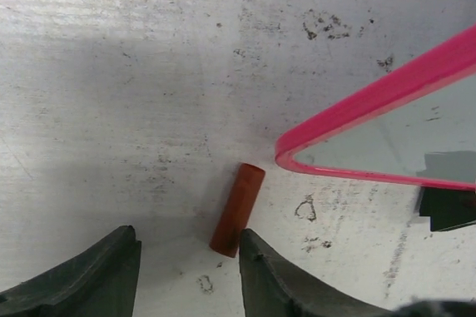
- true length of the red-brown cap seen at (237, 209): 4.3 centimetres
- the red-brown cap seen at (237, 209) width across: 1.2 centimetres
